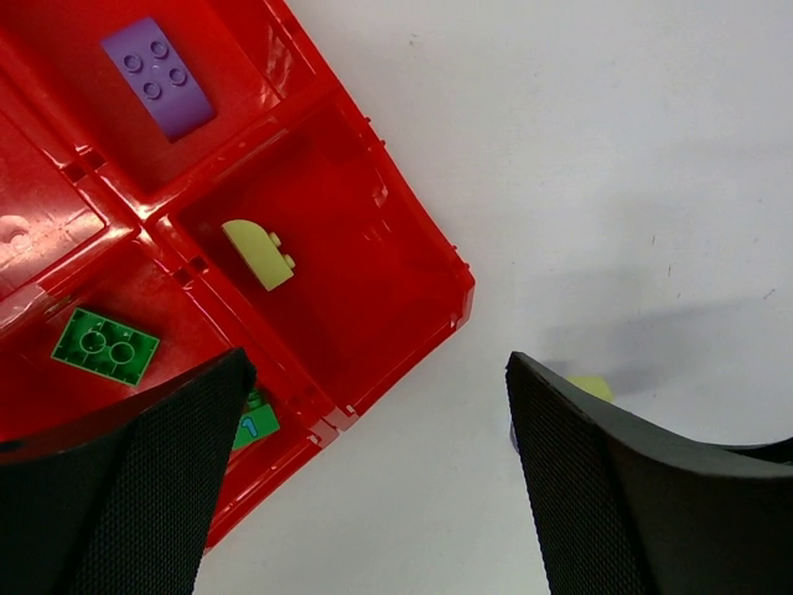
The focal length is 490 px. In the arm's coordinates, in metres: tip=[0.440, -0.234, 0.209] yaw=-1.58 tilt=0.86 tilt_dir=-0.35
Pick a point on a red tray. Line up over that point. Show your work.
Red tray: at (409, 335)
Where the gripper would land: (286, 303)
Error right in the image ≈ 0.079 m
Error up in the image ≈ -0.021 m
Image right, in the arm's axes = (cos(yaw), sin(yaw)) = (cos(-1.58), sin(-1.58)) = (-0.009, -1.000)
Image up, in the arm's axes = (-sin(yaw), cos(yaw)) = (1.000, -0.009)
Move = error right × image right + error up × image up = 0.079 × (-0.009, -1.000) + (-0.021) × (1.000, -0.009) = (-0.022, -0.079) m
Goal = tip + move = (0.440, -0.234) + (-0.022, -0.079) = (0.418, -0.313) m
Distance to move = √((-0.022)² + (-0.079)²) = 0.082 m
Lined up before the move (within 0.02 m)? 0.082 ≥ 0.02, so no
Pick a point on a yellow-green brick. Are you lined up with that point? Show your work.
Yellow-green brick: at (260, 253)
Where the gripper would land: (286, 303)
Error right in the image ≈ -0.019 m
Error up in the image ≈ 0.033 m
Image right, in the arm's axes = (cos(yaw), sin(yaw)) = (cos(-1.58), sin(-1.58)) = (-0.009, -1.000)
Image up, in the arm's axes = (-sin(yaw), cos(yaw)) = (1.000, -0.009)
Move = error right × image right + error up × image up = -0.019 × (-0.009, -1.000) + 0.033 × (1.000, -0.009) = (0.033, 0.019) m
Goal = tip + move = (0.440, -0.234) + (0.033, 0.019) = (0.473, -0.215) m
Distance to move = √(0.033² + 0.019²) = 0.038 m
Lined up (within 0.02 m)? 0.038 ≥ 0.02, so no
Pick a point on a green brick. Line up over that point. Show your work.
Green brick: at (105, 347)
Where the gripper would land: (286, 303)
Error right in the image ≈ -0.106 m
Error up in the image ≈ -0.022 m
Image right, in the arm's axes = (cos(yaw), sin(yaw)) = (cos(-1.58), sin(-1.58)) = (-0.009, -1.000)
Image up, in the arm's axes = (-sin(yaw), cos(yaw)) = (1.000, -0.009)
Move = error right × image right + error up × image up = -0.106 × (-0.009, -1.000) + (-0.022) × (1.000, -0.009) = (-0.021, 0.106) m
Goal = tip + move = (0.440, -0.234) + (-0.021, 0.106) = (0.419, -0.128) m
Distance to move = √((-0.021)² + 0.106²) = 0.108 m
Lined up before the move (within 0.02 m)? 0.108 ≥ 0.02, so no
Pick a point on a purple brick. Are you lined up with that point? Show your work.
Purple brick: at (159, 77)
Where the gripper would land: (286, 303)
Error right in the image ≈ -0.073 m
Error up in the image ≈ 0.129 m
Image right, in the arm's axes = (cos(yaw), sin(yaw)) = (cos(-1.58), sin(-1.58)) = (-0.009, -1.000)
Image up, in the arm's axes = (-sin(yaw), cos(yaw)) = (1.000, -0.009)
Move = error right × image right + error up × image up = -0.073 × (-0.009, -1.000) + 0.129 × (1.000, -0.009) = (0.130, 0.072) m
Goal = tip + move = (0.440, -0.234) + (0.130, 0.072) = (0.570, -0.162) m
Distance to move = √(0.130² + 0.072²) = 0.149 m
Lined up (within 0.02 m)? 0.149 ≥ 0.02, so no
